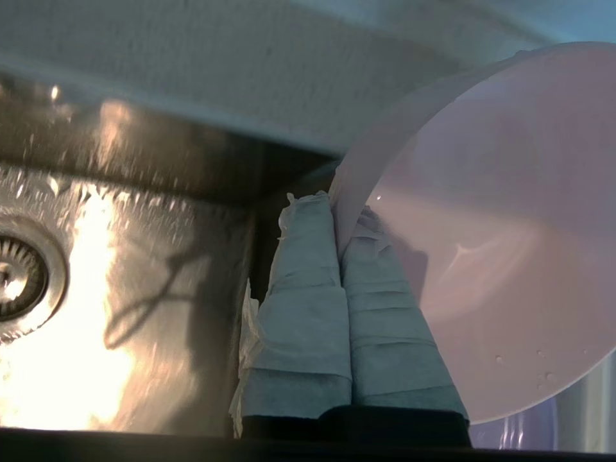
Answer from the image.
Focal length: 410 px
Input: Taking depth into account, what's the distance between point (237,230) and point (155,230)?
A) 2.0 centimetres
B) 5.4 centimetres
C) 3.2 centimetres
D) 8.9 centimetres
Output: D
Input: What's the z-distance of point (132,202) from the camera?
A) 42.9 centimetres
B) 68.5 centimetres
Output: A
Input: Tell me if point (222,214) is beyond 20 centimetres from the camera.
A) Yes
B) No
Output: A
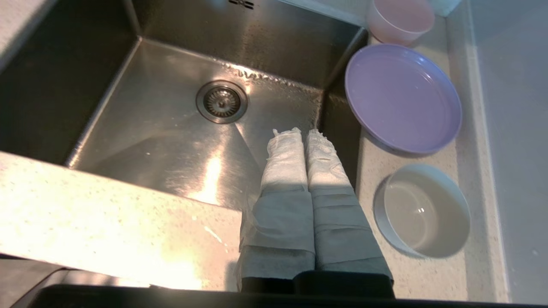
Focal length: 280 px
Input: Taking depth into account, what's the distance between point (393,22) and the plate at (402,96)?
A) 11.1 centimetres
B) 16.6 centimetres
C) 24.9 centimetres
D) 37.3 centimetres
Output: B
Input: What's the z-distance of the plate at (402,96) from the camera?
A) 69.2 centimetres
B) 44.5 centimetres
Output: B
Input: Tell me if point (442,208) is beyond 20 centimetres from the camera.
A) Yes
B) No
Output: A
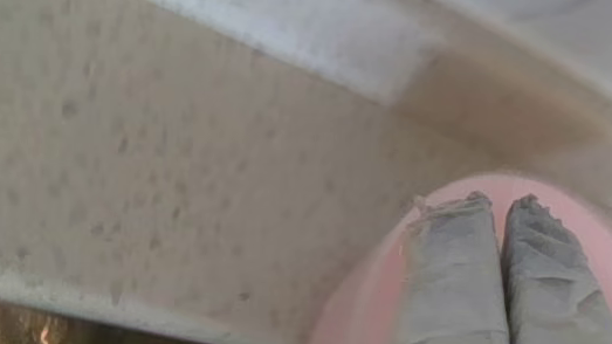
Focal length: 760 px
Input: Taking depth into account, what's the distance between point (63,187) and point (53,142)?
Output: 1.3 centimetres.
Input: What's the z-distance of point (63,187) from the camera?
A) 45.8 centimetres
B) 21.1 centimetres
Output: B
Input: Tell me if point (53,142) is beyond 9 centimetres from the camera.
A) No
B) Yes
Output: B
